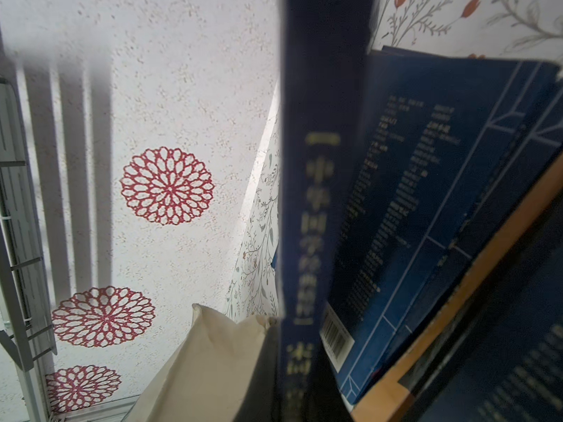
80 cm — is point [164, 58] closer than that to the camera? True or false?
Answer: True
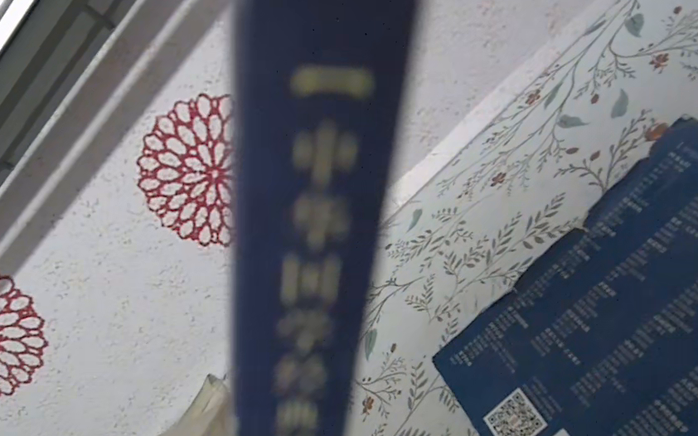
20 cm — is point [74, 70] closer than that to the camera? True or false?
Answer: False
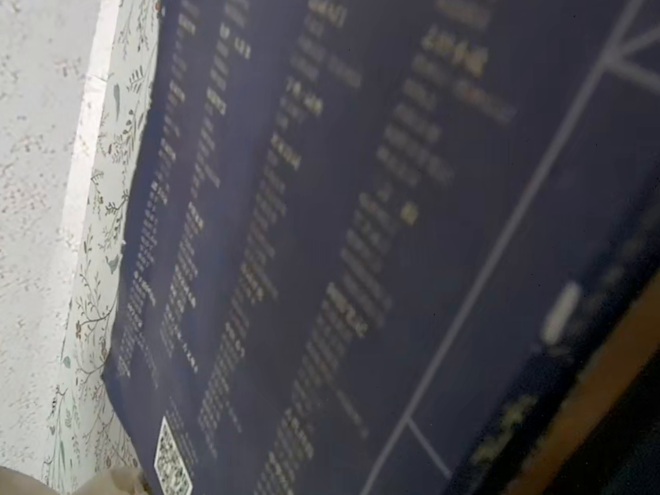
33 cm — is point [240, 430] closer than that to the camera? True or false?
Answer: True
